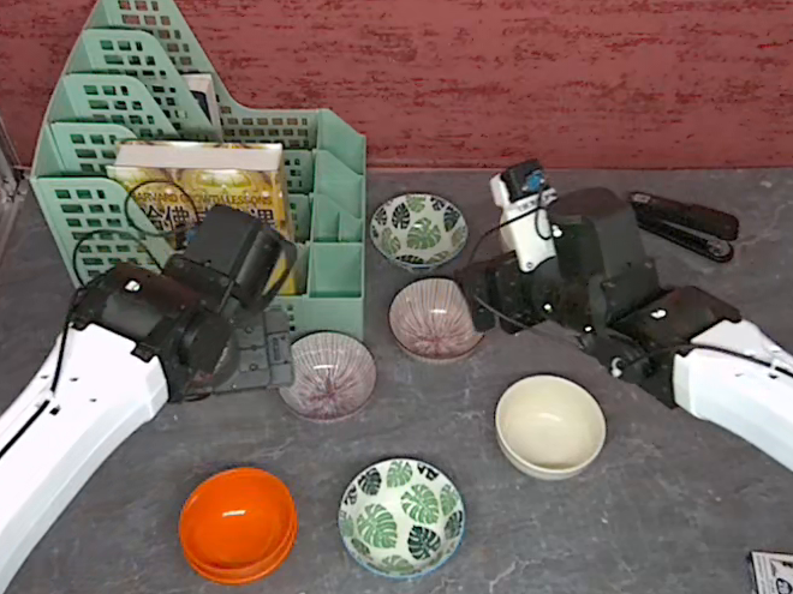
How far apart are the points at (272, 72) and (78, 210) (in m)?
0.371
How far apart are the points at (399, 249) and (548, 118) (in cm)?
28.3
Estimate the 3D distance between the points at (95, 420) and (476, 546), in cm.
52.3
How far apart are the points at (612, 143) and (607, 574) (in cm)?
60.7
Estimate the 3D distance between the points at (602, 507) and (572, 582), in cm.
9.0
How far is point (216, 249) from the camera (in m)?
0.616
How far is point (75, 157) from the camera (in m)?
0.925
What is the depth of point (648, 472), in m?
0.950
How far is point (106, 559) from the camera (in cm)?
88.3
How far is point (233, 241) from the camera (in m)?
0.616
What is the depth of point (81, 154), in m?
0.925
